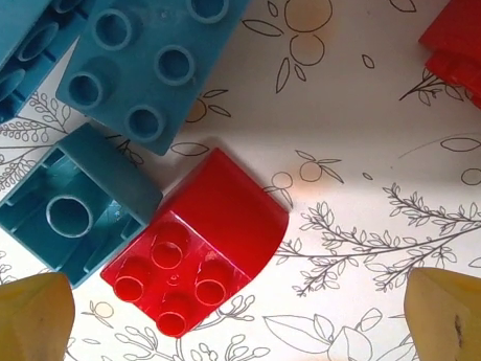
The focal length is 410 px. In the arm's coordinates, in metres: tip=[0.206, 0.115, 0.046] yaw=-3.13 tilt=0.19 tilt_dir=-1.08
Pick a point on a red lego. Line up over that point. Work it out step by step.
Red lego: pixel (195, 254)
Where the gripper would land: (244, 242)
Offset right in the picture ≈ -0.014 m
Offset up in the picture ≈ -0.004 m
Picture right, in the arm's axes = (cos(yaw), sin(yaw)) = (cos(-3.13), sin(-3.13)) = (-1.000, -0.012)
Picture up, in the arm's axes = (-sin(yaw), cos(yaw)) = (0.012, -1.000)
Move = offset right × picture right + offset up × picture up = -0.014 × (-1.000, -0.012) + (-0.004) × (0.012, -1.000) = (0.014, 0.004) m
Target = tip + move = (0.206, 0.115) + (0.014, 0.004) = (0.220, 0.119) m
Distance to move = √(0.014² + 0.004²) = 0.015 m
Lined up before moving (within 0.02 m)? 0.015 < 0.02, so yes
